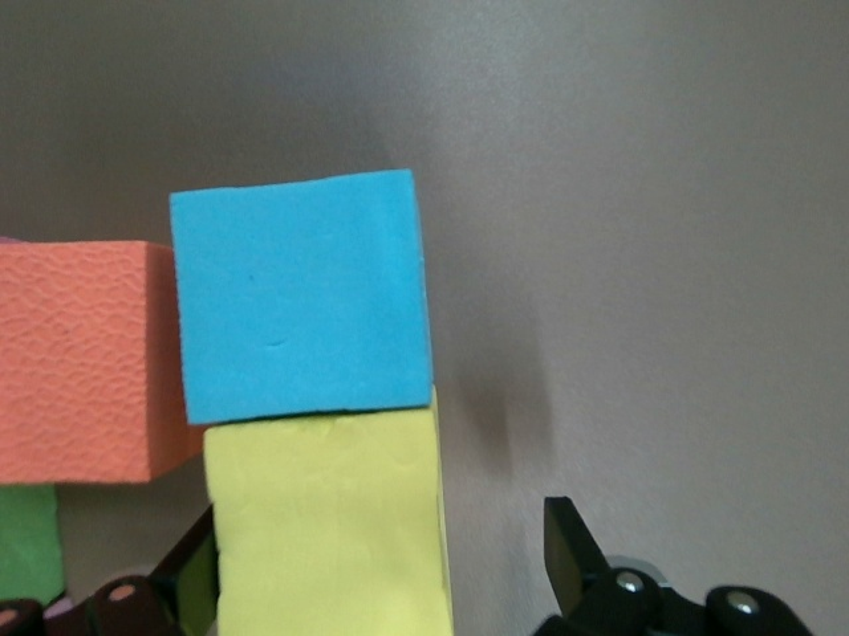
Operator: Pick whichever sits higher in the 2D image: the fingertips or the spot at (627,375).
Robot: The spot at (627,375)
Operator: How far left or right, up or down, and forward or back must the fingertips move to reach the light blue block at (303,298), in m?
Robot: left 0.020 / up 0.069 / back 0.029
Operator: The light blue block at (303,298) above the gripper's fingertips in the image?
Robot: Yes
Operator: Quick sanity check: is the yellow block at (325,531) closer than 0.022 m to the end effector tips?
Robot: No
